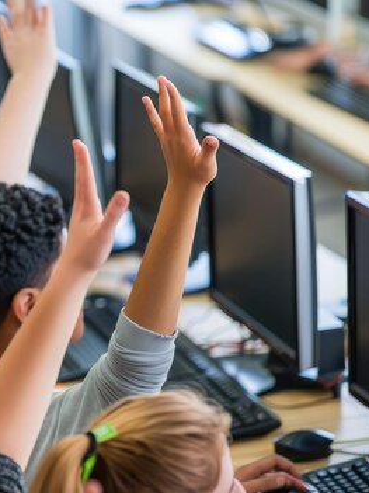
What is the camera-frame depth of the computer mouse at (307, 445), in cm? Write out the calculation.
Edge pixels: (273, 444), (332, 444)
Actual span across the line of sight ≈ 10.1 cm
Apparent span = 332 − 273 = 59 px
Focal length ≈ 2070 px
Distance = focal length × actual span ÷ apparent span = 2070 × 10.1 ÷ 59 = 354.4 cm
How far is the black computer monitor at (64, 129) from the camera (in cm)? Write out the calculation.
Edge pixels: (70, 55), (103, 202)
Actual span across the line of sight ≈ 35.5 cm
Apparent span = √((103 − 70)² + (202 − 55)²) = 151 px
Distance = focal length × actual span ÷ apparent span = 2070 × 35.5 ÷ 151 = 486.7 cm
